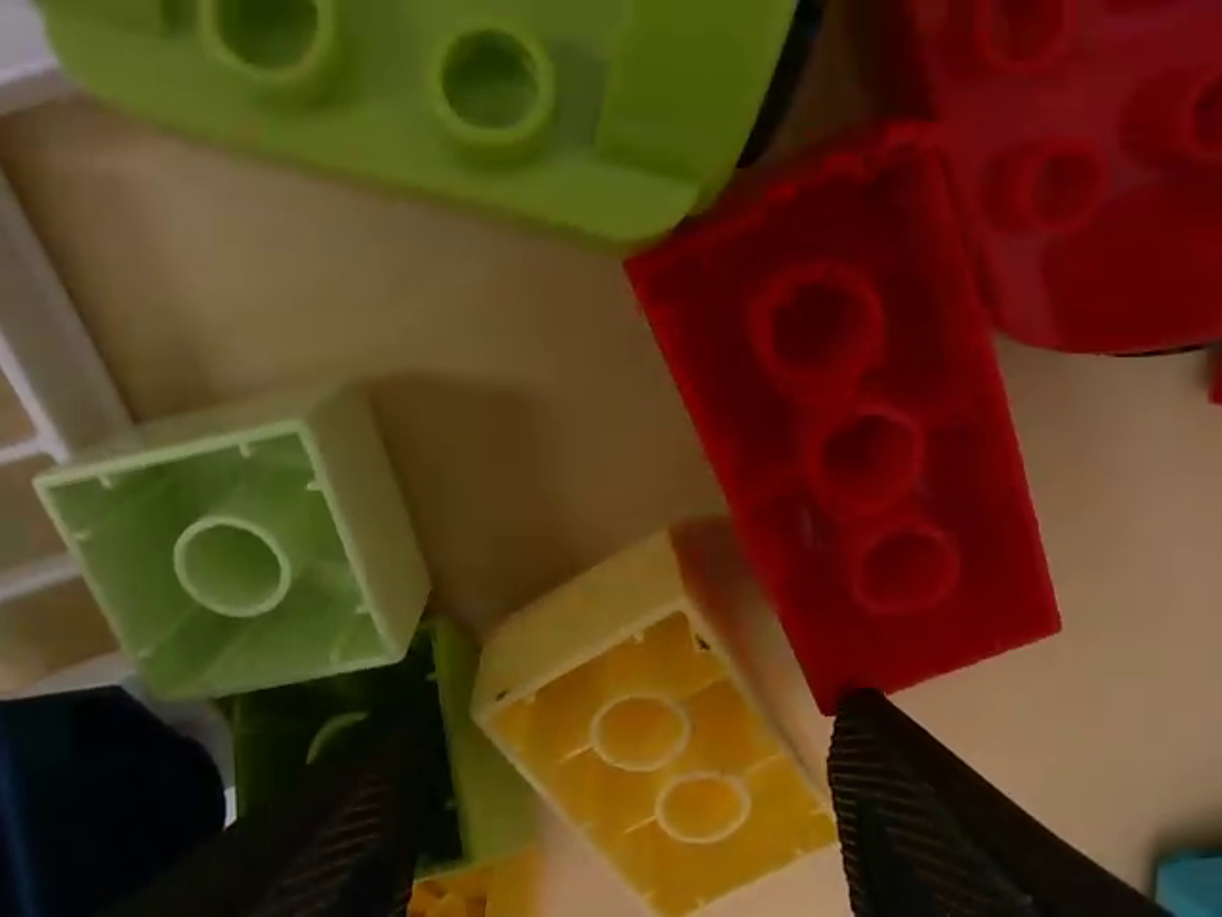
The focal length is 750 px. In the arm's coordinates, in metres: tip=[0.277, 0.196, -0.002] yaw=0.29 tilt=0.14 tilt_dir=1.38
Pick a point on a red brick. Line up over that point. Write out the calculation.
Red brick: pixel (881, 421)
Spot straight below the gripper: (628, 706)
Offset right in the picture: about 0.030 m
Offset up in the picture: about 0.040 m
Picture right, in the arm's axes = (cos(yaw), sin(yaw)) = (cos(0.29), sin(0.29)) = (0.958, 0.286)
Picture up, in the arm's axes = (-sin(yaw), cos(yaw)) = (-0.286, 0.958)
Move = offset right * picture right + offset up * picture up = 0.030 * (0.958, 0.286) + 0.040 * (-0.286, 0.958) = (0.017, 0.047) m
Target = tip + move = (0.277, 0.196) + (0.017, 0.047) = (0.294, 0.243) m
Distance to move = sqrt(0.017^2 + 0.047^2) = 0.050 m
Lined up to begin with (within 0.02 m)? 0.050 >= 0.02, so no
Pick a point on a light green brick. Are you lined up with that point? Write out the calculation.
Light green brick: pixel (241, 545)
Spot straight below the gripper: (628, 706)
Offset right in the picture: about -0.049 m
Offset up in the picture: about 0.023 m
Picture right, in the arm's axes = (cos(yaw), sin(yaw)) = (cos(0.29), sin(0.29)) = (0.958, 0.286)
Picture up, in the arm's axes = (-sin(yaw), cos(yaw)) = (-0.286, 0.958)
Move = offset right * picture right + offset up * picture up = -0.049 * (0.958, 0.286) + 0.023 * (-0.286, 0.958) = (-0.054, 0.008) m
Target = tip + move = (0.277, 0.196) + (-0.054, 0.008) = (0.223, 0.204) m
Distance to move = sqrt((-0.054)^2 + 0.008^2) = 0.055 m
Lined up (within 0.02 m)? 0.055 >= 0.02, so no
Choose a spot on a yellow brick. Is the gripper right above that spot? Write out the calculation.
Yellow brick: pixel (669, 765)
Spot straight below the gripper: (628, 706)
Offset right in the picture: about 0.006 m
Offset up in the picture: about -0.009 m
Picture right, in the arm's axes = (cos(yaw), sin(yaw)) = (cos(0.29), sin(0.29)) = (0.958, 0.286)
Picture up, in the arm's axes = (-sin(yaw), cos(yaw)) = (-0.286, 0.958)
Move = offset right * picture right + offset up * picture up = 0.006 * (0.958, 0.286) + (-0.009) * (-0.286, 0.958) = (0.008, -0.007) m
Target = tip + move = (0.277, 0.196) + (0.008, -0.007) = (0.285, 0.189) m
Distance to move = sqrt(0.008^2 + (-0.007)^2) = 0.011 m
Lined up (within 0.02 m)? 0.011 < 0.02, so yes
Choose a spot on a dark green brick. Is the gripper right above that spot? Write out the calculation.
Dark green brick: pixel (487, 784)
Spot straight below the gripper: (628, 706)
Offset right in the picture: about -0.021 m
Offset up in the picture: about -0.017 m
Picture right, in the arm's axes = (cos(yaw), sin(yaw)) = (cos(0.29), sin(0.29)) = (0.958, 0.286)
Picture up, in the arm's axes = (-sin(yaw), cos(yaw)) = (-0.286, 0.958)
Move = offset right * picture right + offset up * picture up = -0.021 * (0.958, 0.286) + (-0.017) * (-0.286, 0.958) = (-0.015, -0.022) m
Target = tip + move = (0.277, 0.196) + (-0.015, -0.022) = (0.262, 0.174) m
Distance to move = sqrt((-0.015)^2 + (-0.022)^2) = 0.027 m
Lined up (within 0.02 m)? 0.027 >= 0.02, so no
